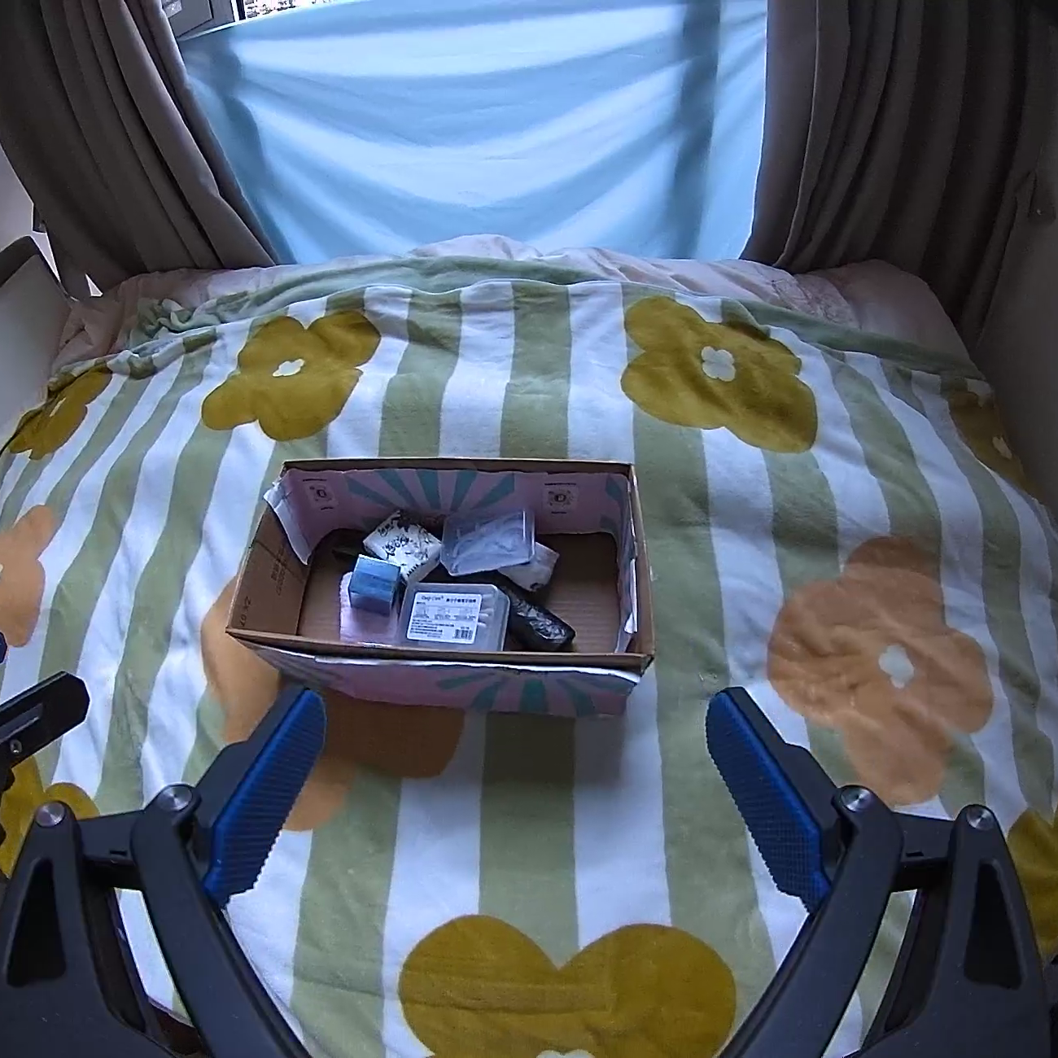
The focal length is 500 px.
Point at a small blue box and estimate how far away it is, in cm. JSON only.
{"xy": [377, 582], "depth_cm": 39.2}
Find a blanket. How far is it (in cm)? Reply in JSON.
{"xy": [471, 883], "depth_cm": 31.2}
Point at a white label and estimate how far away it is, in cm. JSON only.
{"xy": [439, 615], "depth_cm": 39.6}
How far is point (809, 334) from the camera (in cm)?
56.4
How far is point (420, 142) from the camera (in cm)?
73.0
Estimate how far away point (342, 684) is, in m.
0.39
